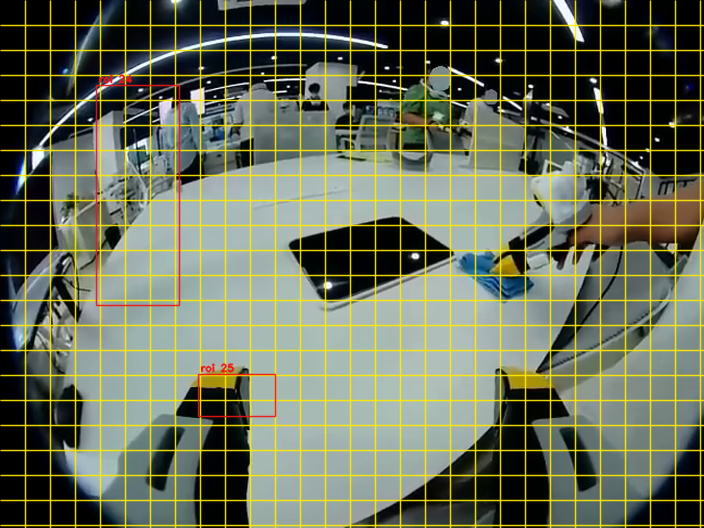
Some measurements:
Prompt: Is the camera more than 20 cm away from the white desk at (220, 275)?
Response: yes

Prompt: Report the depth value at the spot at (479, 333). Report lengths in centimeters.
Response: 24.4

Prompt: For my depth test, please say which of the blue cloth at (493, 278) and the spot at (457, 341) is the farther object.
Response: blue cloth at (493, 278)

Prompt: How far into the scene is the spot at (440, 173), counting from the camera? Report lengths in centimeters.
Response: 89.0

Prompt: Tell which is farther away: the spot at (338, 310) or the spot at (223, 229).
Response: spot at (223, 229)

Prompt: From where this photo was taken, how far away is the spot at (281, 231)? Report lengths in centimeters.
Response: 41.9

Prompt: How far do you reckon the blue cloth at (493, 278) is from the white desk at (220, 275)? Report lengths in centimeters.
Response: 41.4

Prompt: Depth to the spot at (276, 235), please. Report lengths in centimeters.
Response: 40.4

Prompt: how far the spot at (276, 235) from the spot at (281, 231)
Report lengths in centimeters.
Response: 1.8

